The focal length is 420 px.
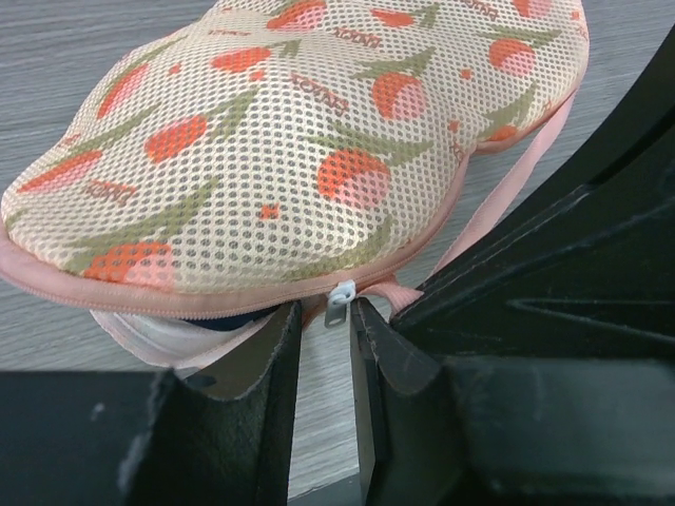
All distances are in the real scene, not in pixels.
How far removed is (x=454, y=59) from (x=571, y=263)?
0.122 meters

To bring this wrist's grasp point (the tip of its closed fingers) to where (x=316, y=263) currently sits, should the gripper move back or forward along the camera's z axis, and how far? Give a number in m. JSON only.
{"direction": "back", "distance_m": 0.022}

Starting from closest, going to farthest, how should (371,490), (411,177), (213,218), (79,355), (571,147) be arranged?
(371,490)
(213,218)
(411,177)
(79,355)
(571,147)

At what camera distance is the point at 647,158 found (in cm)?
8.0

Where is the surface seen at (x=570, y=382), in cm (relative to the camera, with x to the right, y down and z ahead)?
(1.9, 1.1, 3.4)

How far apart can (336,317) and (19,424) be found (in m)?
0.120

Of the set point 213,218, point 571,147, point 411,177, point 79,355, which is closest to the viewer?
point 213,218

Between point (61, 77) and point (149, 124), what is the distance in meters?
0.123

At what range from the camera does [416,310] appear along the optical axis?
0.377ft

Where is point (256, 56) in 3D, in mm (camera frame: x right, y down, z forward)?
(-30, -72, 149)

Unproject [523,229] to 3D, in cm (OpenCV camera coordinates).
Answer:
(4.4, -0.6, 9.9)

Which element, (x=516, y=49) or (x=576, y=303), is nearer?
(x=576, y=303)

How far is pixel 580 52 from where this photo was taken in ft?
0.662

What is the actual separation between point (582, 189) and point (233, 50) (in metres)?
0.129

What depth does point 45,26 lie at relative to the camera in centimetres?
21.6

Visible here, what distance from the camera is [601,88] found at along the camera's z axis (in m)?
0.300

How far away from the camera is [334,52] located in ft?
0.516

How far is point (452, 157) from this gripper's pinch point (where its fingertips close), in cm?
7.6

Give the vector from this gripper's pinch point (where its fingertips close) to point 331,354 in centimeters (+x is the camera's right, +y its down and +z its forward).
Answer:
(-0.1, 3.9, 8.8)

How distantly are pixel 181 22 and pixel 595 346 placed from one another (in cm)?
25.4

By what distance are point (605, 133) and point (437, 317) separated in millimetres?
60

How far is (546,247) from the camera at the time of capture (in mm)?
91

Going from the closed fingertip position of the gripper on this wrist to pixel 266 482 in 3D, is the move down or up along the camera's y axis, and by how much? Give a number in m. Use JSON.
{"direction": "down", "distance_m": 0.020}

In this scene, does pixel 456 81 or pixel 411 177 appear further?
pixel 456 81

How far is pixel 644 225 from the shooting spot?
79 mm

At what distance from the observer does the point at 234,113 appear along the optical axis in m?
0.134

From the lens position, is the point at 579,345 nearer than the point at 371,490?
No
